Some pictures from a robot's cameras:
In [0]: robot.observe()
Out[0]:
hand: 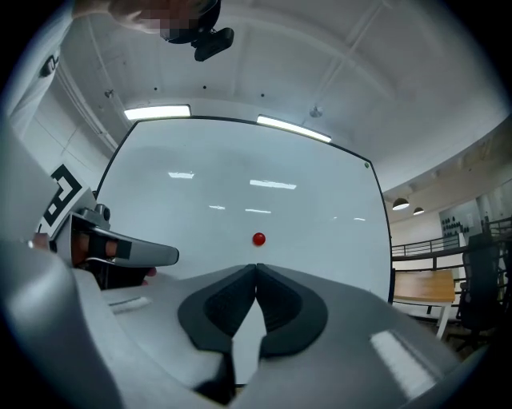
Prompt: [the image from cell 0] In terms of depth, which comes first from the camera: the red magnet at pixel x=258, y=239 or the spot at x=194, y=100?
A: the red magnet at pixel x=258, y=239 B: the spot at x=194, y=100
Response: A

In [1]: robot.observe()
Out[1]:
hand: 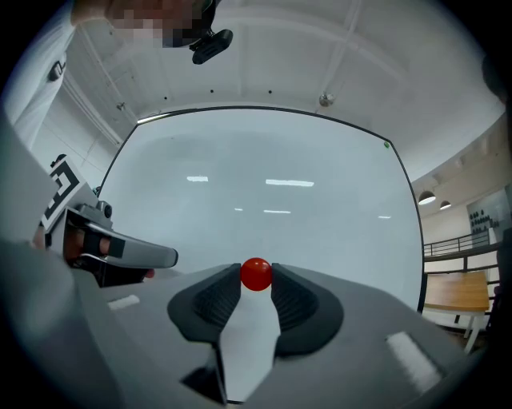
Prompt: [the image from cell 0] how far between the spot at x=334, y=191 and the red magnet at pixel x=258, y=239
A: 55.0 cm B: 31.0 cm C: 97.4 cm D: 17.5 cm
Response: B

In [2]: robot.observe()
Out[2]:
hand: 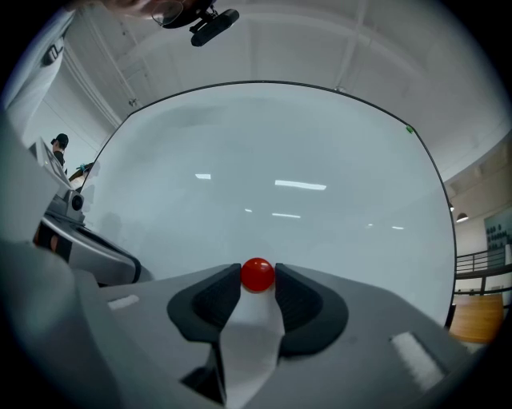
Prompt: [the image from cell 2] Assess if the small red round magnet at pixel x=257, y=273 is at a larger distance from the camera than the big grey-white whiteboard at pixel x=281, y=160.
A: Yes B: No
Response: B

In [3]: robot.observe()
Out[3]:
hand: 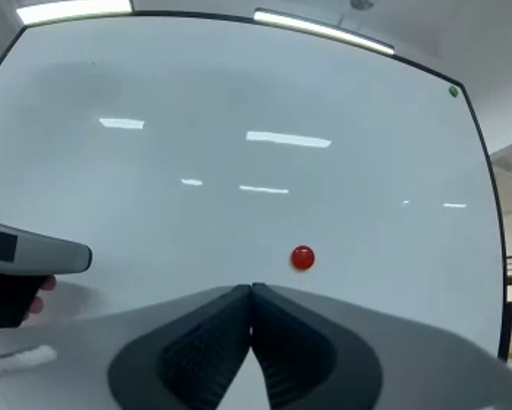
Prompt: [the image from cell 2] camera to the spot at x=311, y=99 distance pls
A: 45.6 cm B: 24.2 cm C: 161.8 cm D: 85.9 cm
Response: B

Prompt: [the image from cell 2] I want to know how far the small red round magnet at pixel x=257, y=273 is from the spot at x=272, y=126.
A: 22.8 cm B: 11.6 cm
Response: A

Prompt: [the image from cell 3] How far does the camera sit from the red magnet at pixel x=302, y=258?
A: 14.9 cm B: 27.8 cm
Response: B

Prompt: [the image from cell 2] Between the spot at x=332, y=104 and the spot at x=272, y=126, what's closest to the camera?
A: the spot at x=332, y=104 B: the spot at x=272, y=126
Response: B

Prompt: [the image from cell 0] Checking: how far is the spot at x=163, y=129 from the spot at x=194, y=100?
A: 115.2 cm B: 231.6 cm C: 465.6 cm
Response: B

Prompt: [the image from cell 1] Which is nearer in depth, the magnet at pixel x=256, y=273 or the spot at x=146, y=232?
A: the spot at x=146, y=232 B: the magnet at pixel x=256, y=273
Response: B

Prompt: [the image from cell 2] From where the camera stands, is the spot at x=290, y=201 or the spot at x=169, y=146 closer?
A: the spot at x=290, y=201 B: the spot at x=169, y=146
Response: A

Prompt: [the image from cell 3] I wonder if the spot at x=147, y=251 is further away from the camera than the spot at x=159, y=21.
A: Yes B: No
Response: B

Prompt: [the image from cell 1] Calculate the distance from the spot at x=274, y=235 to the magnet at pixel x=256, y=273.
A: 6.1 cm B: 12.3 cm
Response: B

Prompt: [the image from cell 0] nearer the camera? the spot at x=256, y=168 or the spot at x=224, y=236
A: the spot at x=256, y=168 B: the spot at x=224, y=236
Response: B

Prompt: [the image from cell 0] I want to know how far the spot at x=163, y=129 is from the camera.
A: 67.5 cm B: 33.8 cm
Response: B

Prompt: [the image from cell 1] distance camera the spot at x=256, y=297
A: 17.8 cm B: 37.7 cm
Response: A

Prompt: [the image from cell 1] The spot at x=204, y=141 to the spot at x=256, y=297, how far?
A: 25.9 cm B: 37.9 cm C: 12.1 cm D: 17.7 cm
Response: B

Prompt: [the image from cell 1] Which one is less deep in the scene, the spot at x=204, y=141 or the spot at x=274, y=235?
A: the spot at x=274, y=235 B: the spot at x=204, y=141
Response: A

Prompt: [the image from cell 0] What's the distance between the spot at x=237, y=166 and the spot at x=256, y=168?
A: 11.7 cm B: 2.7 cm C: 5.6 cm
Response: C

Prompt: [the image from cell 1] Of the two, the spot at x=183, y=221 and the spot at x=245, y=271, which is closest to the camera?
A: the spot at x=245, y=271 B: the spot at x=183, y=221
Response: A

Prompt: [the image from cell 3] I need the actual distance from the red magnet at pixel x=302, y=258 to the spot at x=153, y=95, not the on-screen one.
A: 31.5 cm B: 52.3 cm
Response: A

